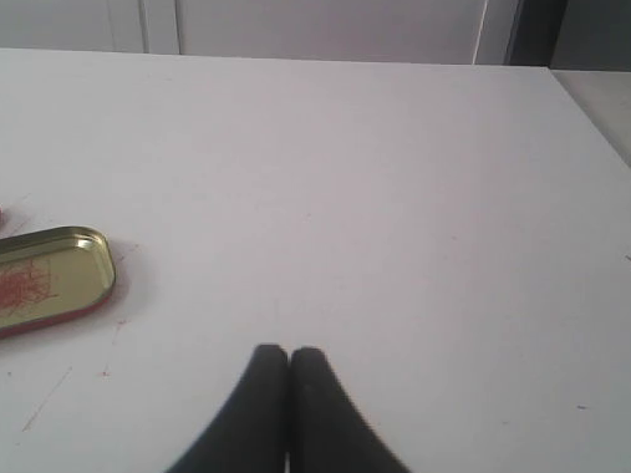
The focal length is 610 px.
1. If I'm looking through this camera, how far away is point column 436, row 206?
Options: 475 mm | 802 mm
475 mm
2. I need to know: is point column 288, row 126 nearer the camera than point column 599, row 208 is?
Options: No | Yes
No
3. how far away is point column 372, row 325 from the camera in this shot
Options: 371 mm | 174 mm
371 mm
